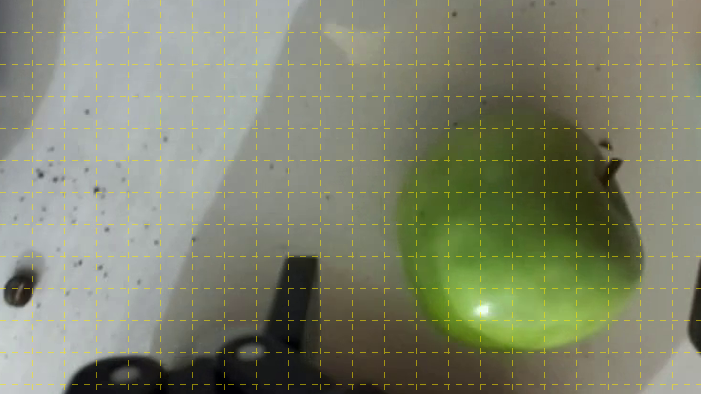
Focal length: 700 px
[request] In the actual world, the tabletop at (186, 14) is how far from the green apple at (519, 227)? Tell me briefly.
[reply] As the crow flies, the tabletop at (186, 14) to the green apple at (519, 227) is 113 mm.
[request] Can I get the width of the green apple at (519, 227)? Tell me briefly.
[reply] The breadth of the green apple at (519, 227) is about 69 mm.
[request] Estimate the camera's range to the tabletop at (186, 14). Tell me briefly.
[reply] The range from the camera to the tabletop at (186, 14) is 201 mm.
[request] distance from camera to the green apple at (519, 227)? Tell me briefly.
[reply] The green apple at (519, 227) sits 190 mm from the camera.
